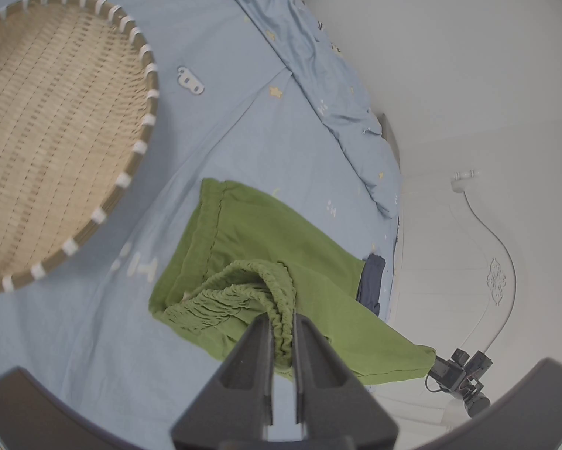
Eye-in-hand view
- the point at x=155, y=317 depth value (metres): 0.179
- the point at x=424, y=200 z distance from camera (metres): 1.047
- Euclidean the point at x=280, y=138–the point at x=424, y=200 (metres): 1.155
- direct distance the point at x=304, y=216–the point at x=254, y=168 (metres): 0.149
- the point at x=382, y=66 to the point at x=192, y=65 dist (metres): 1.432
